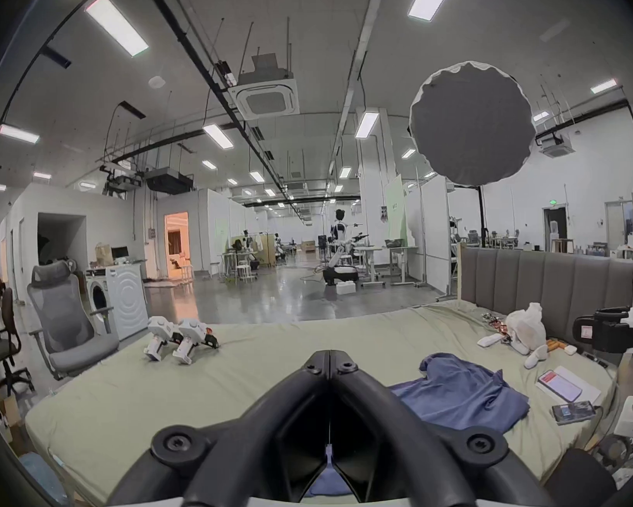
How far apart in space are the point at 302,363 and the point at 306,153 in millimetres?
9181

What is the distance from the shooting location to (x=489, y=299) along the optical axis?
0.964 metres

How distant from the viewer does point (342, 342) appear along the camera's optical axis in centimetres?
92.4

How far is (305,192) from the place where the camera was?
27.992 feet

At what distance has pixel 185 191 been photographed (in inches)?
273.05

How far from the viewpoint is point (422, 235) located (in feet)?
11.873

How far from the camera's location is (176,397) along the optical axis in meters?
0.517

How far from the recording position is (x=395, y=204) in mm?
4329

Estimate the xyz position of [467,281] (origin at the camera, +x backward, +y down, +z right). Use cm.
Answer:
(-116.8, 17.8, 95.3)

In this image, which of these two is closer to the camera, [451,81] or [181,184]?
[451,81]

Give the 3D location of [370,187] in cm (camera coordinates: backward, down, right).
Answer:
(-635.0, -202.9, 161.3)

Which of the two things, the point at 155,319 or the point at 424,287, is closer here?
the point at 155,319

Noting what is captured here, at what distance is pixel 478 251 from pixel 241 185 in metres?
8.551

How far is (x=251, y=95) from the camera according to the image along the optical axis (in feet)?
9.152

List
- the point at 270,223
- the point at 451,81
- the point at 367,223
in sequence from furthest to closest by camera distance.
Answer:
the point at 270,223, the point at 367,223, the point at 451,81

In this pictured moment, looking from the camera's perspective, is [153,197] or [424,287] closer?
[424,287]

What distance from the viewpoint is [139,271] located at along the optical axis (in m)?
2.209

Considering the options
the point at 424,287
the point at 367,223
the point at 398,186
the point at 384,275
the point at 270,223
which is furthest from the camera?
the point at 270,223

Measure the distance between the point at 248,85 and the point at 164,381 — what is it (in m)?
3.593

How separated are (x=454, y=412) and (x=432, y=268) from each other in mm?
3286

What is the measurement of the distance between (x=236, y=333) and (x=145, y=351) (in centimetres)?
49.5

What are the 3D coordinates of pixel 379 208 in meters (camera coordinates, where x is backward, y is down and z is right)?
(-6.268, -1.352, 1.873)

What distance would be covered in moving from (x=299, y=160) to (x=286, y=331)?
920.5 centimetres
